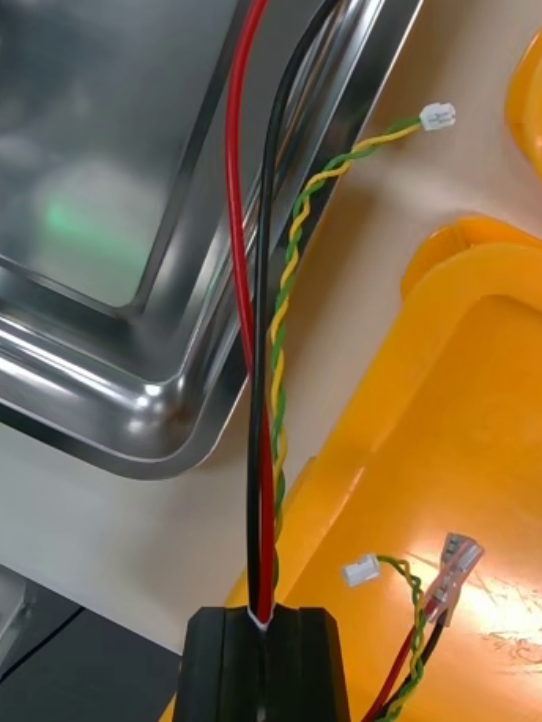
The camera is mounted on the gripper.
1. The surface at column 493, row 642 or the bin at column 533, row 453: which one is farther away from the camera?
surface at column 493, row 642
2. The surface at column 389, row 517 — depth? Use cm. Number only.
28.4
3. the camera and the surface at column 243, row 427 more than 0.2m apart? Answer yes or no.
yes
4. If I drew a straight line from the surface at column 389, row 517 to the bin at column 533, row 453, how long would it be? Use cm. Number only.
6.8
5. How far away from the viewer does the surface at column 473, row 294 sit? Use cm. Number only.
16.9
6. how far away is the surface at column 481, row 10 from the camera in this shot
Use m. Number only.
0.197
